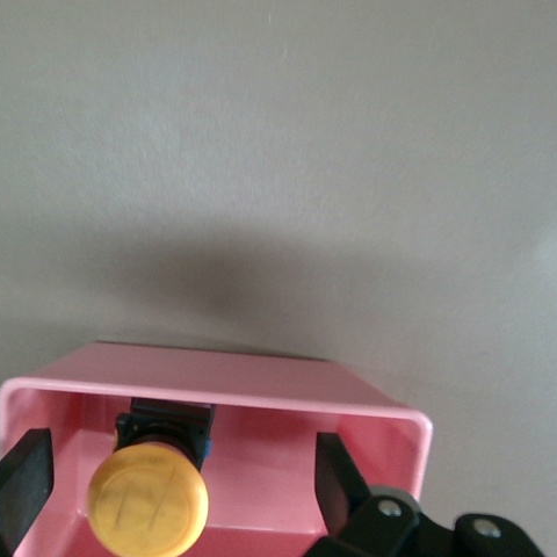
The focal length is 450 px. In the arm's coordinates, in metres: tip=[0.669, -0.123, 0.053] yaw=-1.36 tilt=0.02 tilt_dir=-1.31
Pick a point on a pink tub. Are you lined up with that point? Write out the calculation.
Pink tub: at (275, 400)
Spot straight below the gripper: (188, 443)
Error right in the image ≈ 0.031 m
Error up in the image ≈ 0.018 m
Image right, in the arm's axes = (cos(yaw), sin(yaw)) = (cos(-1.36), sin(-1.36)) = (0.209, -0.978)
Image up, in the arm's axes = (-sin(yaw), cos(yaw)) = (0.978, 0.209)
Move = error right × image right + error up × image up = 0.031 × (0.209, -0.978) + 0.018 × (0.978, 0.209) = (0.024, -0.027) m
Goal = tip + move = (0.669, -0.123) + (0.024, -0.027) = (0.693, -0.150) m
Distance to move = √(0.024² + (-0.027)²) = 0.036 m
Lined up (within 0.02 m)? 0.036 ≥ 0.02, so no
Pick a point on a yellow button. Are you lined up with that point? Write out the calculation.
Yellow button: at (149, 501)
Spot straight below the gripper: (188, 443)
Error right in the image ≈ -0.010 m
Error up in the image ≈ -0.005 m
Image right, in the arm's axes = (cos(yaw), sin(yaw)) = (cos(-1.36), sin(-1.36)) = (0.209, -0.978)
Image up, in the arm's axes = (-sin(yaw), cos(yaw)) = (0.978, 0.209)
Move = error right × image right + error up × image up = -0.010 × (0.209, -0.978) + (-0.005) × (0.978, 0.209) = (-0.007, 0.009) m
Goal = tip + move = (0.669, -0.123) + (-0.007, 0.009) = (0.662, -0.114) m
Distance to move = √((-0.007)² + 0.009²) = 0.011 m
Lined up (within 0.02 m)? 0.011 < 0.02, so yes
